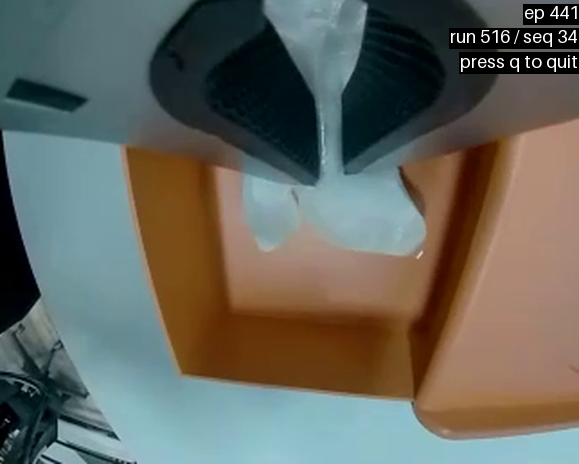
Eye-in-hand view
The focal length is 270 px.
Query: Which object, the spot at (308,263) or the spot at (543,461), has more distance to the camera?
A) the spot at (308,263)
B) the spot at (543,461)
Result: B
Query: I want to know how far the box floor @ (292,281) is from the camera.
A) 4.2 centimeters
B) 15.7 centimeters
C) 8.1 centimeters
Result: B
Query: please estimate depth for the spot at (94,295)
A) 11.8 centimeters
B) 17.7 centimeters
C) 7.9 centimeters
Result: B
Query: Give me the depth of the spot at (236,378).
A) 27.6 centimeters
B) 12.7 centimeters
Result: B
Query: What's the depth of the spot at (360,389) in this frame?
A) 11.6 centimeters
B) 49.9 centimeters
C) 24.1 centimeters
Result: A
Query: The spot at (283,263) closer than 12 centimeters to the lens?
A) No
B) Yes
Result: A
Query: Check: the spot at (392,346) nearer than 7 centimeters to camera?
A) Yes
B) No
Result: B
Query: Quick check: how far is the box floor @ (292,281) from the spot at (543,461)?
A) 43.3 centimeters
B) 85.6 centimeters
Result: A
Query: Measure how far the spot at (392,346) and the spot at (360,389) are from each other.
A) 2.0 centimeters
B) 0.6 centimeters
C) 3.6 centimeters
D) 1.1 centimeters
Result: C
